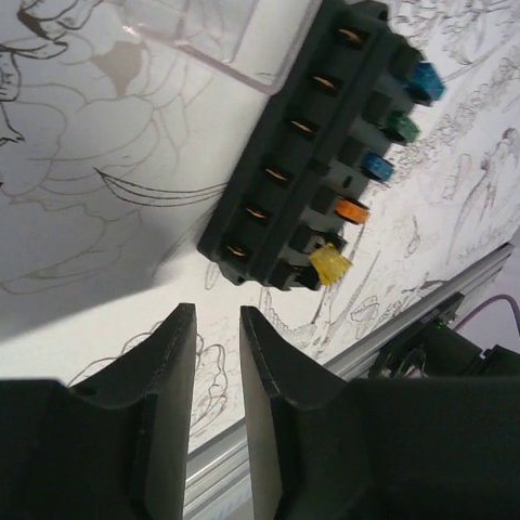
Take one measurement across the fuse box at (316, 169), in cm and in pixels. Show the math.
Physical size ~ 9.0 cm
Endpoints: (256, 280), (392, 30)
Size in the image = sqrt((392 - 256)**2 + (280 - 30)**2) = 285 px
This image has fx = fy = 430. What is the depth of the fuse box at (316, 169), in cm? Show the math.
Distance = focal length * physical size / size in the image = 430 * 9.0 / 285 = 13.6 cm
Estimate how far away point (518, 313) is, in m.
0.682
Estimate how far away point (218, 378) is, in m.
0.232
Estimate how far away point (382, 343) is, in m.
0.434
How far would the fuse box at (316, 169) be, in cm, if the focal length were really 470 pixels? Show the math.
Distance = focal length * physical size / size in the image = 470 * 9.0 / 285 = 14.8 cm
